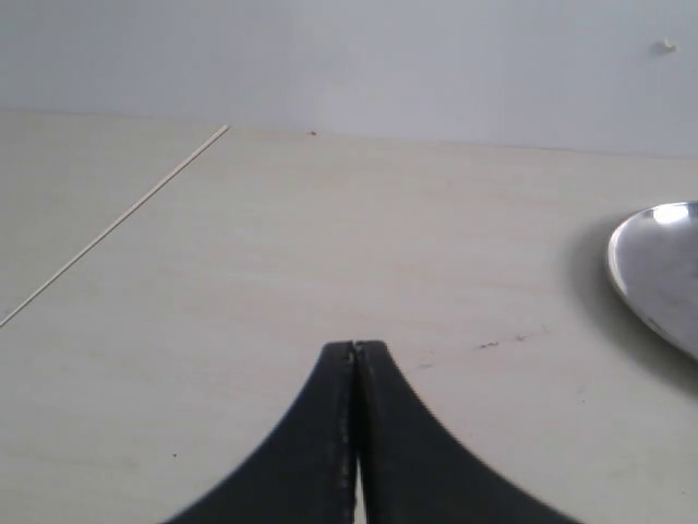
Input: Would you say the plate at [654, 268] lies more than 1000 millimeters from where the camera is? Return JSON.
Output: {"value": false}
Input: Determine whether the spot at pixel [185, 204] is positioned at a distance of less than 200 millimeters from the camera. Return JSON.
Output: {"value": false}
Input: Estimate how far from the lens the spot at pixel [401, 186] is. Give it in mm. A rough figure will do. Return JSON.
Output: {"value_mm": 590}
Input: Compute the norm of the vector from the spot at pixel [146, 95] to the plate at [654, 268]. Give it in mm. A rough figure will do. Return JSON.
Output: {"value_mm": 657}
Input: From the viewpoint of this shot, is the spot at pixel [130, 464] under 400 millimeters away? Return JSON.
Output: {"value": true}
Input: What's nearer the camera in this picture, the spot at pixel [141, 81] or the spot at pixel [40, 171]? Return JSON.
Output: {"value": "spot at pixel [40, 171]"}
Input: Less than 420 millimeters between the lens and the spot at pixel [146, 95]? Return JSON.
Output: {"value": false}
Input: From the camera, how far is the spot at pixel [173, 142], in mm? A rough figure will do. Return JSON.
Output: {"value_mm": 704}
